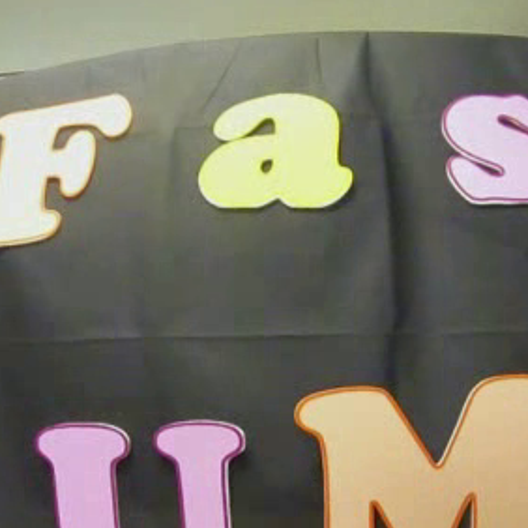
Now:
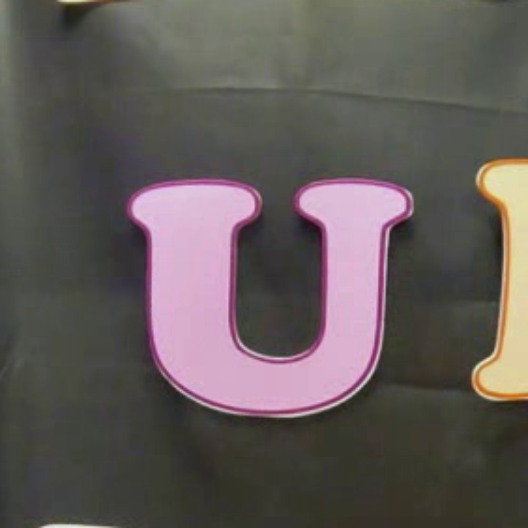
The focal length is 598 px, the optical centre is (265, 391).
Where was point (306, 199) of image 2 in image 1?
[162, 440]
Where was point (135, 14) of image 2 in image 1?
[30, 260]
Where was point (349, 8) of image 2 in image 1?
[198, 241]
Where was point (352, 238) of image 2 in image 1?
[199, 472]
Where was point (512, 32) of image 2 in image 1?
[345, 241]
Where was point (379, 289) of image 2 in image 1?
[224, 511]
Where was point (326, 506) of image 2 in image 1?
out of view
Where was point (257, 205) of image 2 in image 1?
[126, 444]
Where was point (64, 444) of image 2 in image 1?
out of view
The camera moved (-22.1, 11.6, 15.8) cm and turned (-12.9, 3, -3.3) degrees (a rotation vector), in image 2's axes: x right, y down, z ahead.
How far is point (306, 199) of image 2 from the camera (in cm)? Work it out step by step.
In image 1: (162, 440)
Lens distortion: too large to triangulate
Depth ≈ 61.9 cm
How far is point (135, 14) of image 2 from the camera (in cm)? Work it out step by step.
In image 1: (30, 260)
Lens distortion: too large to triangulate
Depth ≈ 60.1 cm
